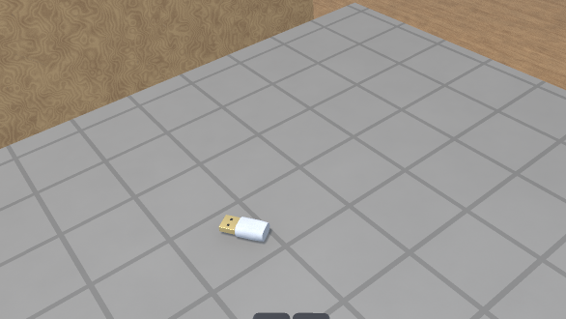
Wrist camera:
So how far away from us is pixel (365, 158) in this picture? It's 409mm away.
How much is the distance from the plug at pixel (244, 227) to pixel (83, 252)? I get 109mm.
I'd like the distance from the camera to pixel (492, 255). It's about 328mm away.
